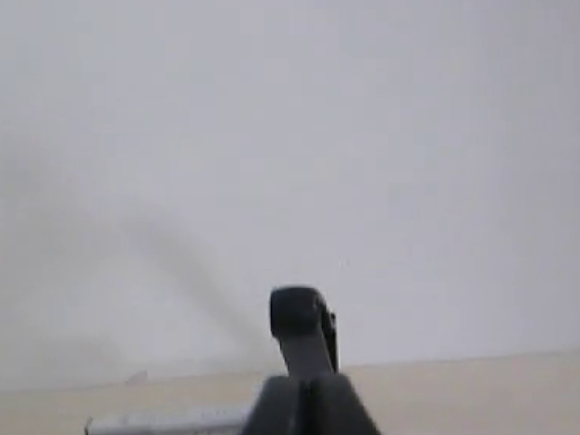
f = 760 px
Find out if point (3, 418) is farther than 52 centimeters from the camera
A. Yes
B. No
A
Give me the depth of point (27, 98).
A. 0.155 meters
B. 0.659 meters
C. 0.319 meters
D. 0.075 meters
B
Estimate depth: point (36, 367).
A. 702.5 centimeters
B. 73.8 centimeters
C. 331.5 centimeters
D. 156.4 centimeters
B
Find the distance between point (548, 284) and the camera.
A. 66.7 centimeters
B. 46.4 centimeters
A
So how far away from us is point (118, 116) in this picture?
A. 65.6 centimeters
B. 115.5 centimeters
A
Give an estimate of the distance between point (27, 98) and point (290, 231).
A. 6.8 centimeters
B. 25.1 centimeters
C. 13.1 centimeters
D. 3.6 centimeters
B
